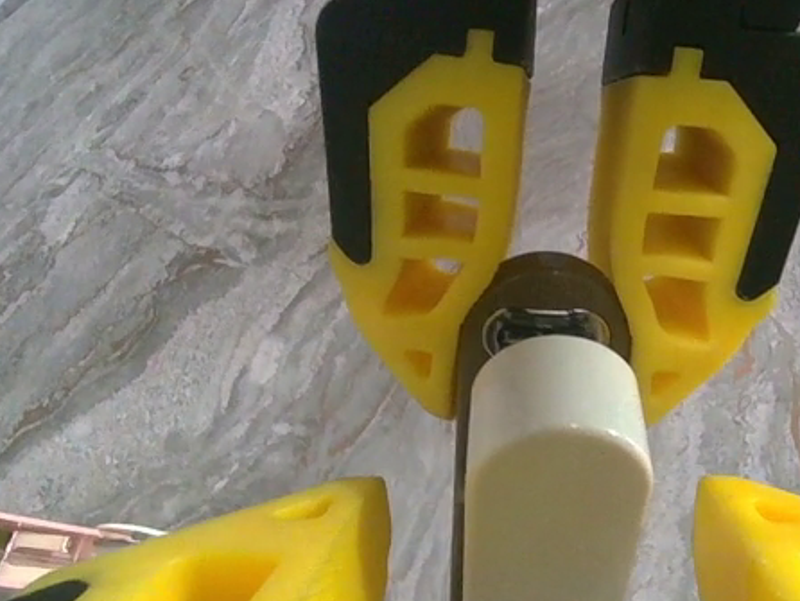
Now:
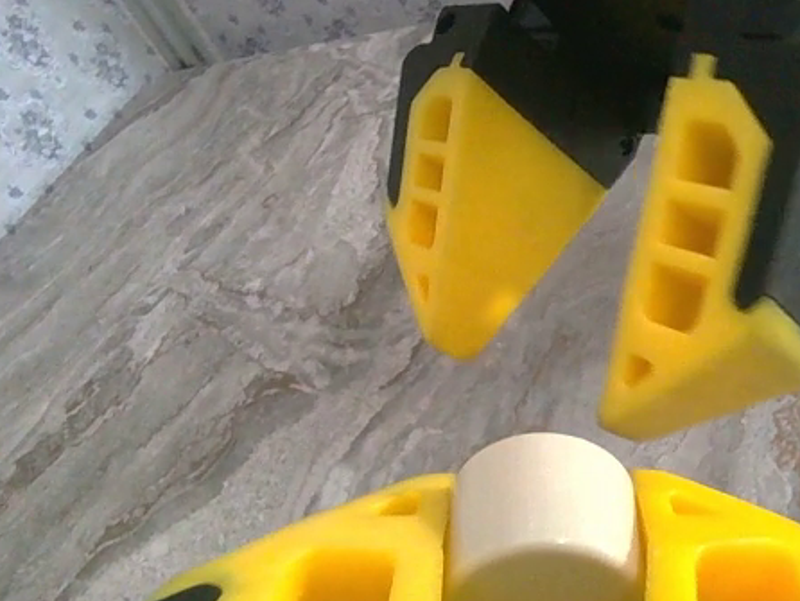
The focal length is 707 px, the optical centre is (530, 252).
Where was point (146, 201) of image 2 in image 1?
[52, 80]
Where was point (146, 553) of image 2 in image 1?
[68, 434]
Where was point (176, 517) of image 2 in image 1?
[99, 398]
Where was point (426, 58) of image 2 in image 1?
moved
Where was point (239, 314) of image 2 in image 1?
[158, 191]
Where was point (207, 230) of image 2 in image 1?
[120, 107]
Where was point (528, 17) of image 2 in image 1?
moved
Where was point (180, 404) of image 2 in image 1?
[98, 285]
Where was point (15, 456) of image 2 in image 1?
out of view
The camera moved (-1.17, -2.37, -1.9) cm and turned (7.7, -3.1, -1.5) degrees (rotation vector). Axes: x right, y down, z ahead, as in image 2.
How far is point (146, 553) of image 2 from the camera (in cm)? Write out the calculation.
In image 1: (68, 434)
Lens distortion: small
With the camera's turn undone = (68, 434) rotated by (-7.7, 3.1, 1.5) degrees = (97, 519)
Parallax in x = 97 - 146 = -49 px
Pixels from centre = 97 - 530 = -433 px
Depth = (focal length × move right - pixels from centre × move ahead) / parallax = (707 × (-1.17) - (-433) × (-1.9)) / (-49) = (-827.19 - 822.7) / (-49) = -1649.89 / (-49) = 33.7 cm
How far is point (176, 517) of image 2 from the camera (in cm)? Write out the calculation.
In image 1: (99, 398)
Lens distortion: small
With the camera's turn undone = (99, 398) rotated by (-7.7, 3.1, 1.5) degrees = (131, 483)
Parallax in x = 131 - 176 = -45 px
Pixels from centre = 131 - 530 = -399 px
Depth = (focal length × move right - pixels from centre × move ahead) / parallax = (707 × (-1.17) - (-399) × (-1.9)) / (-45) = (-827.19 - 758.1) / (-45) = -1585.29 / (-45) = 35.2 cm
